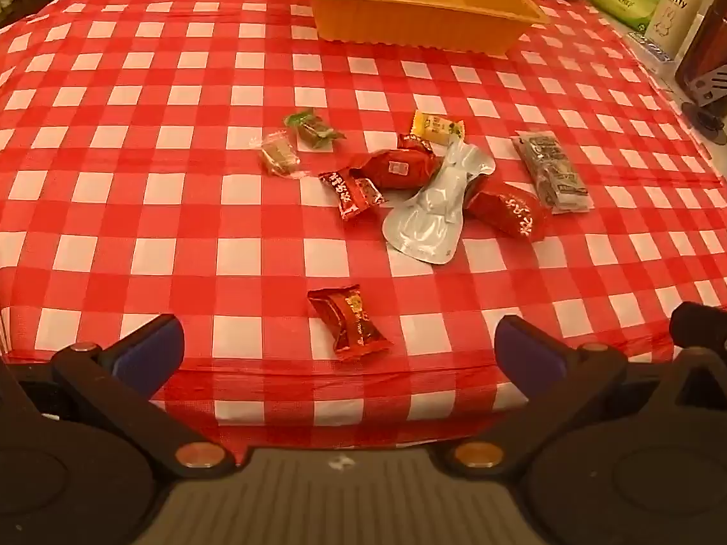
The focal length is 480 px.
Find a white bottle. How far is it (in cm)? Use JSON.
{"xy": [669, 25], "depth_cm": 59.7}
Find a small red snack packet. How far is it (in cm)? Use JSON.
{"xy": [340, 307], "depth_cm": 26.2}
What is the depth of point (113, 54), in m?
0.423
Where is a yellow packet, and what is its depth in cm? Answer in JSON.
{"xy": [428, 126], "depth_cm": 39.1}
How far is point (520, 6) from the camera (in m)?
0.501
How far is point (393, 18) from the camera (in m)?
0.450
